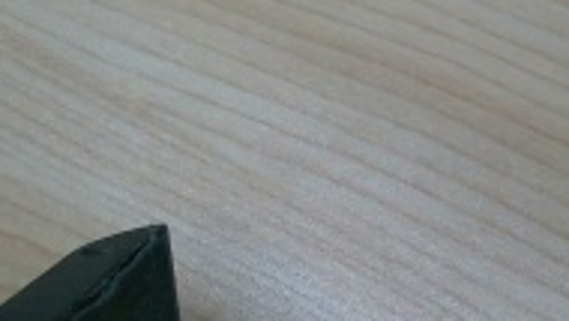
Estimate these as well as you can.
Question: Not the pixel distance, the real one: how far is the surface at (271, 76) from the surface at (525, 289)?
A. 0.04 meters
B. 0.06 meters
Answer: B. 0.06 meters

Question: Not the pixel distance, the real one: how far is the surface at (247, 307) from the surface at (181, 217)?
A. 0.01 meters
B. 0.02 meters
Answer: B. 0.02 meters

Question: Not the pixel distance, the real one: how far is the surface at (118, 166) from the surface at (318, 106)?
A. 0.04 meters
B. 0.02 meters
C. 0.08 meters
D. 0.17 meters
Answer: A. 0.04 meters

Question: Check: the surface at (37, 226) nearer than 0.049 meters to camera?
A. No
B. Yes
Answer: A. No

